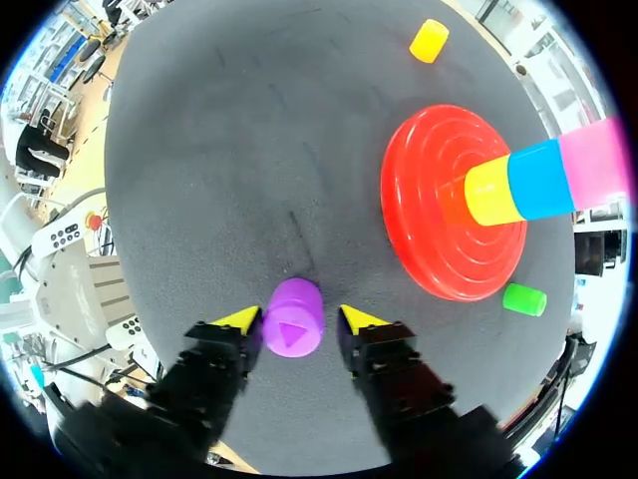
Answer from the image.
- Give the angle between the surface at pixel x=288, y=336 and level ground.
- 3°
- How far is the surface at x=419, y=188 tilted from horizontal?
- 6°
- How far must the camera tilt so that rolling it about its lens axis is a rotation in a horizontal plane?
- 2°
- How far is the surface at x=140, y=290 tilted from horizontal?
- 0°
